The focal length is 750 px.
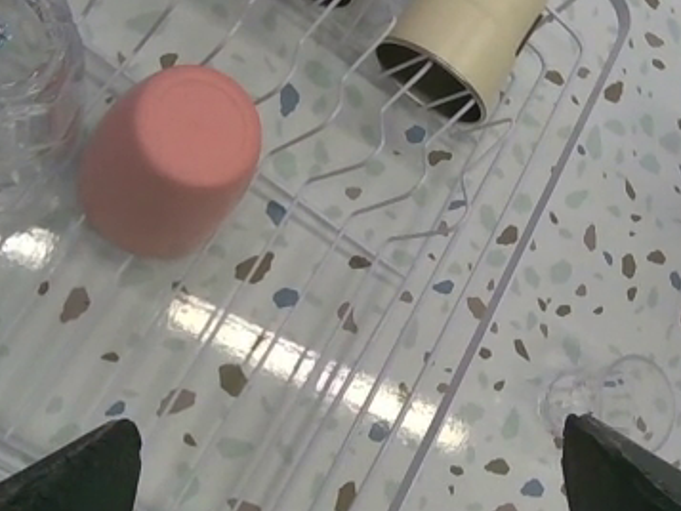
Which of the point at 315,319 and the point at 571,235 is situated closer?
the point at 315,319

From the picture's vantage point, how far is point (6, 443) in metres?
0.377

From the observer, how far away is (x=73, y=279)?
0.404 meters

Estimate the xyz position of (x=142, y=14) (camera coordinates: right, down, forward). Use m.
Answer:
(-0.113, -0.138, 0.445)

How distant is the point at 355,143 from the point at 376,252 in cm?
7.1

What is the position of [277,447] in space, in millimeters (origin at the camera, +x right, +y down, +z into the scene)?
(-36, 111, 427)

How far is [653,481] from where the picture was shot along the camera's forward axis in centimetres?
9.8

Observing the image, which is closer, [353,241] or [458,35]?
[458,35]

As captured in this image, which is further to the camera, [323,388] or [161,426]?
[323,388]

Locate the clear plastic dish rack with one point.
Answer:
(306, 412)

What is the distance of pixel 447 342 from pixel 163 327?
7.10 inches

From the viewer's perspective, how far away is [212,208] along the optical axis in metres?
0.326

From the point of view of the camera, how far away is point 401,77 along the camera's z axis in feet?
1.540

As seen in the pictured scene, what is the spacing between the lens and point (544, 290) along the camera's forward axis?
51.8cm

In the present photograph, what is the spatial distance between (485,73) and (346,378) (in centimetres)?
19.5

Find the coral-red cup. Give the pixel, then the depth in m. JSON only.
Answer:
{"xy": [168, 159], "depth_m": 0.300}

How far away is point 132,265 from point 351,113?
0.170 meters

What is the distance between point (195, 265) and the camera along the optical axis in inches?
16.89

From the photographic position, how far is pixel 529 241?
1.706 ft
